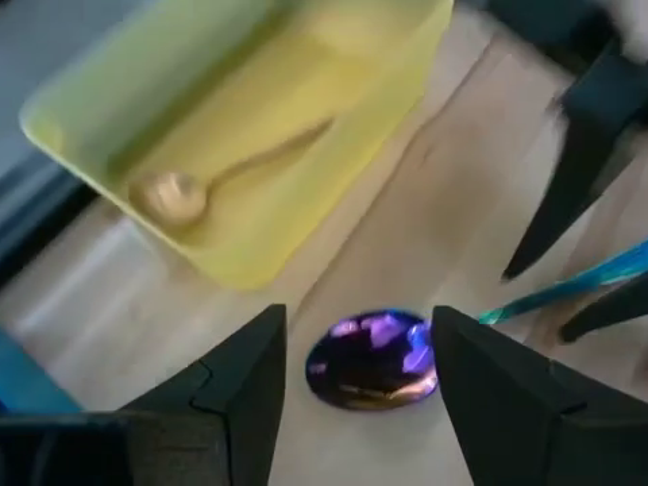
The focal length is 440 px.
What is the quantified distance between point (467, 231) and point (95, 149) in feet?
0.65

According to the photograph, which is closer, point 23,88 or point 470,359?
point 470,359

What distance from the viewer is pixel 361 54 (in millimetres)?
277

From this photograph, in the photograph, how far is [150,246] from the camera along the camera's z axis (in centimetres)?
23.3

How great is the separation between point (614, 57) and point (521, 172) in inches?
3.56

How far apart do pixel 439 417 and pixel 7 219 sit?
239 millimetres

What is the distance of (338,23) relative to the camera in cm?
27.1

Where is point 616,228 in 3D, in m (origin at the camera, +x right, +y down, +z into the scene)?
(0.145, -0.007, 0.216)

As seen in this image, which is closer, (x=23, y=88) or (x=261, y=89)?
(x=261, y=89)

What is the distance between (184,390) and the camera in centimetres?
6.3

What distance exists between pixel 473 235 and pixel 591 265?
0.06 m

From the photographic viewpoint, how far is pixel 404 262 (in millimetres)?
217

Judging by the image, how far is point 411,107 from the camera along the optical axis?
0.26m

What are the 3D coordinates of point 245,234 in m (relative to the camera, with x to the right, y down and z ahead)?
(-0.029, -0.003, 0.161)

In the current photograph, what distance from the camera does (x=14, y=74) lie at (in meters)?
1.56

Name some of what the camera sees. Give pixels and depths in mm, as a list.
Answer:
- gold spoon (176, 196): 225 mm

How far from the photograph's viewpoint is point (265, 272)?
8.10 inches
